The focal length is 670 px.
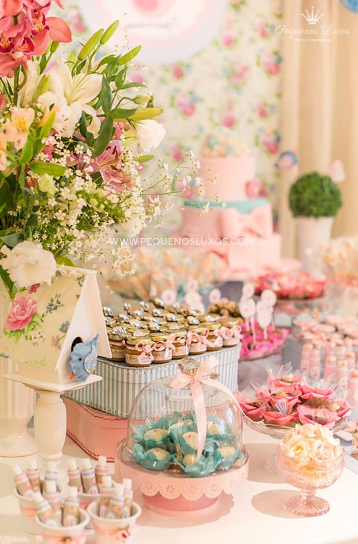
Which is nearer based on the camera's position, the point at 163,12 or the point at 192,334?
the point at 192,334

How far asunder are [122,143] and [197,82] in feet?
11.0

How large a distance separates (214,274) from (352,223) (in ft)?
6.19

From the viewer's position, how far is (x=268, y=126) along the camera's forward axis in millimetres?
4734

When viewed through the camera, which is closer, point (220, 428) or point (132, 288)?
point (220, 428)

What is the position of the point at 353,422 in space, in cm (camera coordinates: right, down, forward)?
(42, 36, 161)

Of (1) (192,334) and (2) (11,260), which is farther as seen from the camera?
(1) (192,334)

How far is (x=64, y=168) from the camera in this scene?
1130mm

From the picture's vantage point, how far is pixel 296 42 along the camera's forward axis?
181 inches

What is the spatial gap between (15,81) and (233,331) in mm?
731

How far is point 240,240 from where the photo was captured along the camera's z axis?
315 cm

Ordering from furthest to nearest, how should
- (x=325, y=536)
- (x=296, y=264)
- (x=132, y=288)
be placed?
(x=296, y=264) → (x=132, y=288) → (x=325, y=536)

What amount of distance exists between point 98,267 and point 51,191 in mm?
622

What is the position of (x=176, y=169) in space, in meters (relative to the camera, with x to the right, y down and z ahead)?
(-0.01, -0.21, 1.36)

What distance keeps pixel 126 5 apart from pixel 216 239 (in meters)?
1.98

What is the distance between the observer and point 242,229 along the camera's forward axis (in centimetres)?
319

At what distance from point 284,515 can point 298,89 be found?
3921 millimetres

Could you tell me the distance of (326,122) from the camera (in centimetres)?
445

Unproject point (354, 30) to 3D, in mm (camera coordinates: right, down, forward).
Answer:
(1116, -1540, 4242)

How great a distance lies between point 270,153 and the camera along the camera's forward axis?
15.7 ft

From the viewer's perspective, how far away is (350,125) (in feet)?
14.4

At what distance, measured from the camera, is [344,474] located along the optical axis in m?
1.35

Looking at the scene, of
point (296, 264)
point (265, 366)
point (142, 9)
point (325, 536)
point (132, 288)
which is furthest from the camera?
point (142, 9)
